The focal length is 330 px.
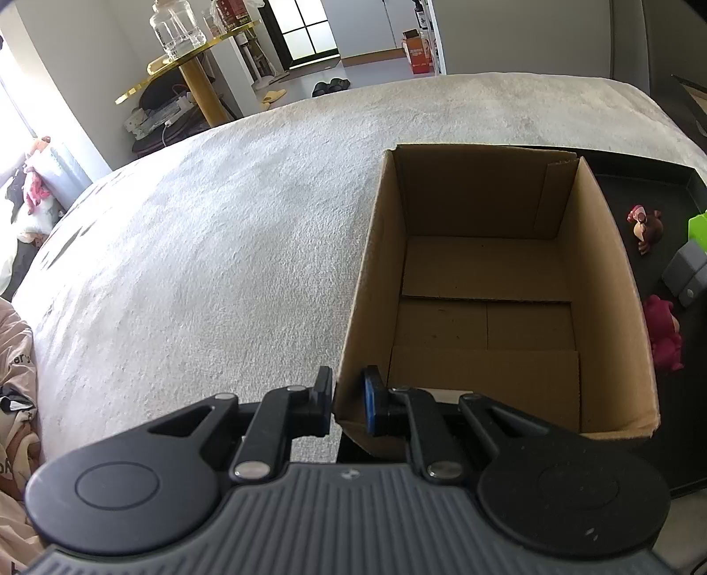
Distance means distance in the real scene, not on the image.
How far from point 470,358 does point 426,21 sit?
1694mm

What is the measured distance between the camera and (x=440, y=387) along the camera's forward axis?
20.3 cm

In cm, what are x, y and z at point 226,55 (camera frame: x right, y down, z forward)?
(-63.9, -124.8, 128.8)

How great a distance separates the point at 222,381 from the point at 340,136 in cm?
39.7

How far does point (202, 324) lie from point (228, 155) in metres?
0.411

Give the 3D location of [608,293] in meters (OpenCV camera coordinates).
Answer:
(0.148, -0.001, 0.145)

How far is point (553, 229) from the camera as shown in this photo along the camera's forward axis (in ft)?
0.754

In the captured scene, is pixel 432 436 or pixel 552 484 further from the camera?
pixel 432 436

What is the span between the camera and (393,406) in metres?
0.100

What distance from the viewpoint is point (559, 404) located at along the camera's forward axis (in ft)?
0.574

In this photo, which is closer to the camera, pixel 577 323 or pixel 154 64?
pixel 577 323

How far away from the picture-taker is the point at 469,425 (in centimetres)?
8.0

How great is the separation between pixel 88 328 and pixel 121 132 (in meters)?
1.334

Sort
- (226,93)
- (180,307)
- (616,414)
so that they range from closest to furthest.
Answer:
1. (616,414)
2. (180,307)
3. (226,93)

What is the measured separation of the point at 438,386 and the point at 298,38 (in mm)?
3238

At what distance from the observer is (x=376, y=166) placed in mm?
388

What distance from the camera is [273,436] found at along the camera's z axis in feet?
0.231

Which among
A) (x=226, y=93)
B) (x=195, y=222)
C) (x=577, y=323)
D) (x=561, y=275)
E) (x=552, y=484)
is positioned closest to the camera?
(x=552, y=484)

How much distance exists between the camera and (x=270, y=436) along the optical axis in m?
0.071

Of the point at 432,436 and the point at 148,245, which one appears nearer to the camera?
the point at 432,436

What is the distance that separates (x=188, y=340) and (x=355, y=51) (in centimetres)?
260.9

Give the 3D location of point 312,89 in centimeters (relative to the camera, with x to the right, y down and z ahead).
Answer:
(-25.9, -145.0, 198.0)

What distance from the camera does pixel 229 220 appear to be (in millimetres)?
409
